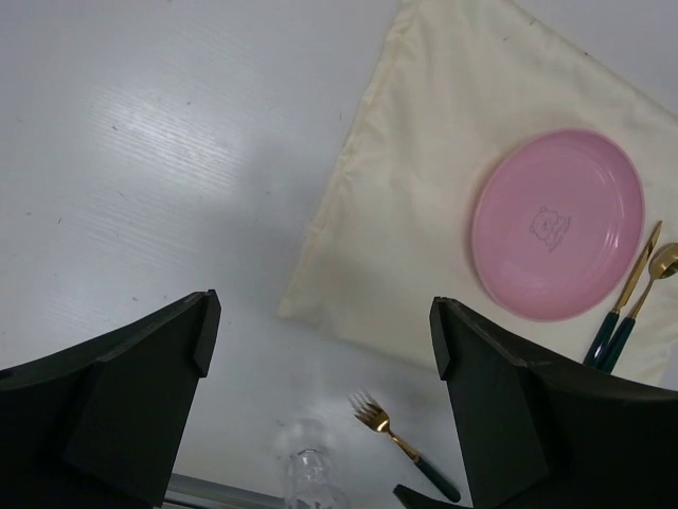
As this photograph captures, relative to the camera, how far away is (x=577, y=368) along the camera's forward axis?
0.08 meters

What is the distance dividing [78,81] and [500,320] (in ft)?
1.51

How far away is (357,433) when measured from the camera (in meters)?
0.45

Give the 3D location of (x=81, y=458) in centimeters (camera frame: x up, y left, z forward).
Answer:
(-3.8, 4.8, 7.7)

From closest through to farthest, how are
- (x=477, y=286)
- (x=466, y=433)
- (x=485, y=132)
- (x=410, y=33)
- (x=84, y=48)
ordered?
(x=466, y=433) < (x=84, y=48) < (x=410, y=33) < (x=485, y=132) < (x=477, y=286)

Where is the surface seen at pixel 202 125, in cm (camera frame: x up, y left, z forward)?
(11.5, 11.8, 36.0)

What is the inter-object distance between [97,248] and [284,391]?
0.725 ft

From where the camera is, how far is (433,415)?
1.518 feet

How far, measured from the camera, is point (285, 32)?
1.178 feet

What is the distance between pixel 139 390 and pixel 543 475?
8.8 centimetres

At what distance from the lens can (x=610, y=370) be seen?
0.49 metres

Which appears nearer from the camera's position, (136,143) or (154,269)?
(136,143)

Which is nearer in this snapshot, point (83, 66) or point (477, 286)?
point (83, 66)

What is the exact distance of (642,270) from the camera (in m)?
0.48

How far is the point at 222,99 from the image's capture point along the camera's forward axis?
360 mm

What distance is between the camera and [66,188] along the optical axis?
34.8 cm

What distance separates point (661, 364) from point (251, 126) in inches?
21.80

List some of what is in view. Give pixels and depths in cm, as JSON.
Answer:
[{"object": "fork", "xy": [408, 448], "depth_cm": 46.4}, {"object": "plate", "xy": [558, 224], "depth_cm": 44.3}]
